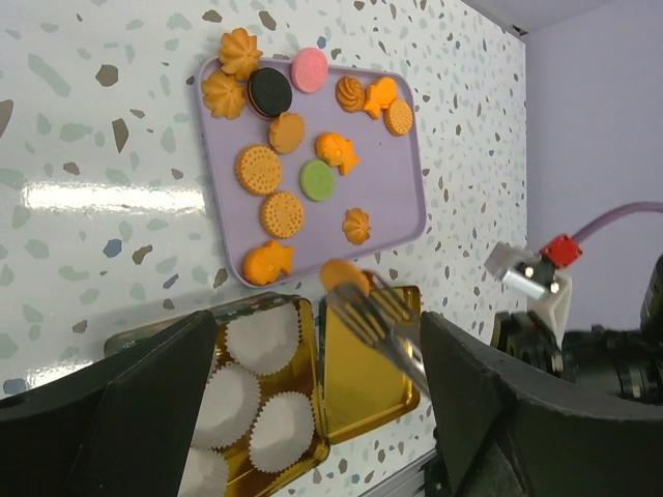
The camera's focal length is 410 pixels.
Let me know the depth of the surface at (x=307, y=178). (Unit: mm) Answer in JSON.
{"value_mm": 433}

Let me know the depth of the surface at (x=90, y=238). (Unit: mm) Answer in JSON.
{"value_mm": 307}

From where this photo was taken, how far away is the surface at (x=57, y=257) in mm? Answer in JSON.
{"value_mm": 293}

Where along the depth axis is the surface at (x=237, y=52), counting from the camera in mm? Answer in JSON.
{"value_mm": 356}

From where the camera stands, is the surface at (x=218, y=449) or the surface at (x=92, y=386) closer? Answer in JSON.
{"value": "surface at (x=92, y=386)"}

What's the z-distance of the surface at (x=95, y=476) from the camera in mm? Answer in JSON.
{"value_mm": 74}

